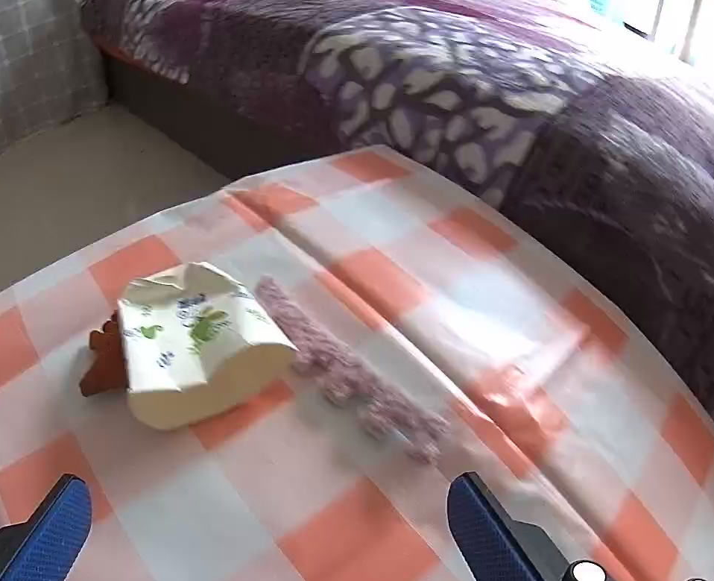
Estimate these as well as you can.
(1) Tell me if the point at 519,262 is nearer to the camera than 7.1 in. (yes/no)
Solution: no
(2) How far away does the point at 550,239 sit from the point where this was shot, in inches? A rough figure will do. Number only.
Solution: 14
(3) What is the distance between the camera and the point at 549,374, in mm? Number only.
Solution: 258
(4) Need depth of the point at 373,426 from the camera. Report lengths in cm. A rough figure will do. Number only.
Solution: 23
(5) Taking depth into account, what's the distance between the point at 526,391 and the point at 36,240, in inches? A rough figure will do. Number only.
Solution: 32
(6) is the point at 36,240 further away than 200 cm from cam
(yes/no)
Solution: no
